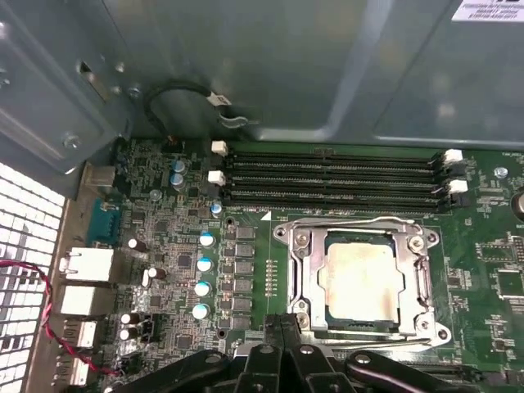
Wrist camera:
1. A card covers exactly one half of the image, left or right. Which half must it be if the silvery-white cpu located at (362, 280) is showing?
Left
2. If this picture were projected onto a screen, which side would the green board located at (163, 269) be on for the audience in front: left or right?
Left
